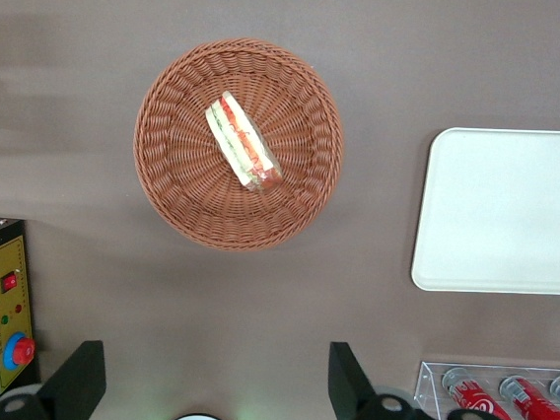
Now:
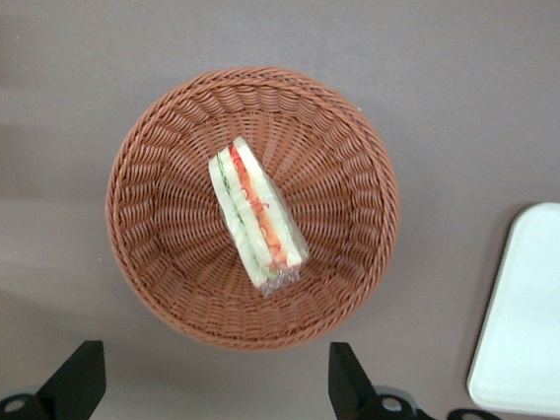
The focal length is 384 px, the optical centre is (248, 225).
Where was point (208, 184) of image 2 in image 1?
[206, 129]
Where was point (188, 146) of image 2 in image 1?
[189, 102]
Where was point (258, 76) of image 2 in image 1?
[236, 45]
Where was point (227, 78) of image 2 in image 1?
[214, 48]
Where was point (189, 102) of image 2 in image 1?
[189, 67]
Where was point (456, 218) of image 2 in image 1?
[390, 144]
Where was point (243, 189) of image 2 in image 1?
[230, 125]
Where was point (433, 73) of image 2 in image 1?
[363, 37]
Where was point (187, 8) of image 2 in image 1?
[182, 0]
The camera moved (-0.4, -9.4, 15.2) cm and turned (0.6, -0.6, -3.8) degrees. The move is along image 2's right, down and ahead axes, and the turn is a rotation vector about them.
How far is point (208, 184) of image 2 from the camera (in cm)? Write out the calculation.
Match in image 1: (206, 129)
Lens distortion: small
Without the rotation = (206, 129) rotated by (-0.6, 0.6, 3.8) degrees = (216, 131)
Shift in y = 131 − 184 = -53 px
Pixels from centre = 131 − 225 = -94 px
Depth = (focal length × move down − pixels from centre × move ahead) / shift = (384 × (-9.4) − (-94) × 15.2) / (-53) = (-3609.6 − (-1428.8)) / (-53) = -2180.8 / (-53) = 41.1 cm
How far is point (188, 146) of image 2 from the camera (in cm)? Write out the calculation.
Match in image 1: (189, 102)
Lens distortion: small
Without the rotation = (189, 102) rotated by (-0.6, 0.6, 3.8) degrees = (201, 103)
Shift in y = 103 − 146 = -43 px
Pixels from centre = 103 − 225 = -122 px
Depth = (focal length × move down − pixels from centre × move ahead) / shift = (384 × (-9.4) − (-122) × 15.2) / (-43) = (-3609.6 − (-1854.4)) / (-43) = -1755.2 / (-43) = 40.8 cm
